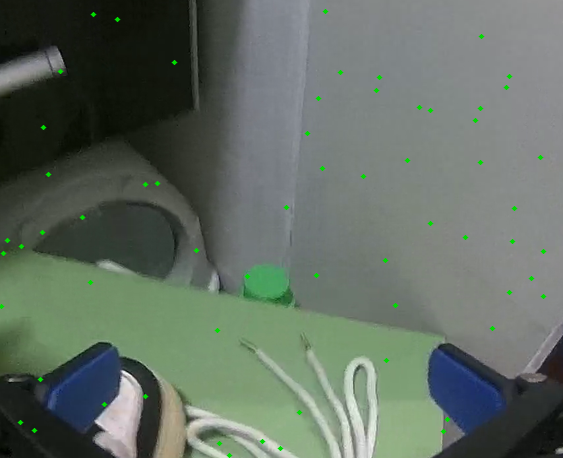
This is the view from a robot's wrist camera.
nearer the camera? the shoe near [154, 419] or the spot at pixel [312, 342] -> shoe near [154, 419]
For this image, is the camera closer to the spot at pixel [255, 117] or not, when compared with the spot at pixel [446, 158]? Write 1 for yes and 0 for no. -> 0
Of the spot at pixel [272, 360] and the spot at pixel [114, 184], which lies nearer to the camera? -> spot at pixel [272, 360]
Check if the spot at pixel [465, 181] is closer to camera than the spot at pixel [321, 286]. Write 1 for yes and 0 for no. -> 1
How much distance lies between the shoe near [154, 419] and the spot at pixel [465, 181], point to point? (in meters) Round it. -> 0.27
